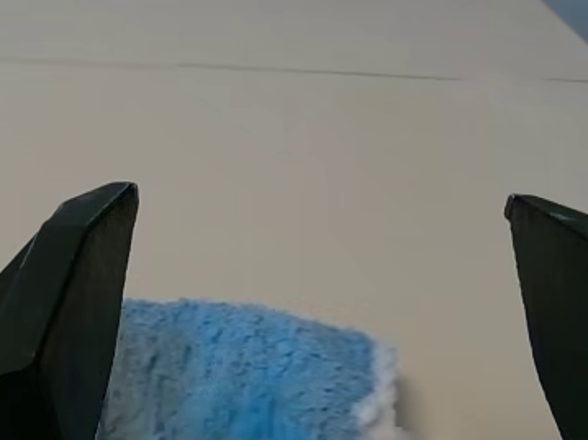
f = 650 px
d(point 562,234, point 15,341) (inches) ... 3
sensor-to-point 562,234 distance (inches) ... 4
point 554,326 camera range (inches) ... 4
